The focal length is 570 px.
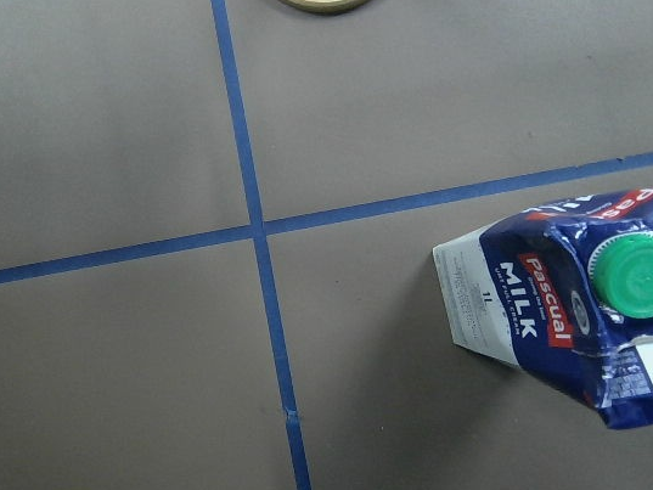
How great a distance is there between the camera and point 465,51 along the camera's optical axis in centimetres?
41.3

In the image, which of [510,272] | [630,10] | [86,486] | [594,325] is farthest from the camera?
[630,10]

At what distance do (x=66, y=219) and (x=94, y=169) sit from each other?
0.134 feet

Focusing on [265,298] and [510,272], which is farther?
[265,298]

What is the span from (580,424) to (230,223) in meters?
0.285

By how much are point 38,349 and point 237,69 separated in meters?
0.245

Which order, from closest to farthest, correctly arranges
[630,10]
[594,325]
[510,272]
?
[594,325] < [510,272] < [630,10]

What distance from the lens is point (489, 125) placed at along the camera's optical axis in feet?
1.350

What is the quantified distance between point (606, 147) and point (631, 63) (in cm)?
6.5

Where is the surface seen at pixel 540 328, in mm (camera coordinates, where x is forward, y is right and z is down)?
(269, 100, 39)

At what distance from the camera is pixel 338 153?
0.407 m

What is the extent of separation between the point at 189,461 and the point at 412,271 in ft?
0.677

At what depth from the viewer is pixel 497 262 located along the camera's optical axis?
284mm

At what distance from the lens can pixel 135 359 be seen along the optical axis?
0.395 metres

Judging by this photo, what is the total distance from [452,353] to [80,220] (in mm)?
281

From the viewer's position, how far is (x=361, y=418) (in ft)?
1.308

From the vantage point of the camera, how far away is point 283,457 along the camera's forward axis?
39.6 cm

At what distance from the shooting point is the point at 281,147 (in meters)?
0.406

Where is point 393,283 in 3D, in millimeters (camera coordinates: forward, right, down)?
(404, 47, 28)

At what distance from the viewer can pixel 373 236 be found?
405mm

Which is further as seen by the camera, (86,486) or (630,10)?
(630,10)

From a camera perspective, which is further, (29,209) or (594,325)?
(29,209)

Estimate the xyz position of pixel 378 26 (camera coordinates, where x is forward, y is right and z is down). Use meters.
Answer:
(0.412, 0.038, -0.159)
